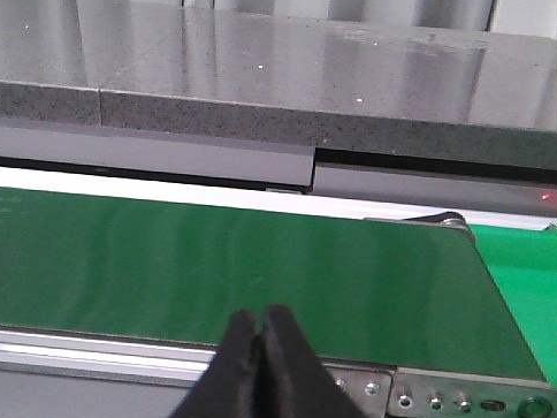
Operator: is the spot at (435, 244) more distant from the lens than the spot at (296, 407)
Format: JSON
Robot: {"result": true}
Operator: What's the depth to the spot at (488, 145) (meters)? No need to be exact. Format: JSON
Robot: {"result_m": 0.56}
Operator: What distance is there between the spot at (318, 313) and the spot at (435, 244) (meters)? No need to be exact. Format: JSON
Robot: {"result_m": 0.12}
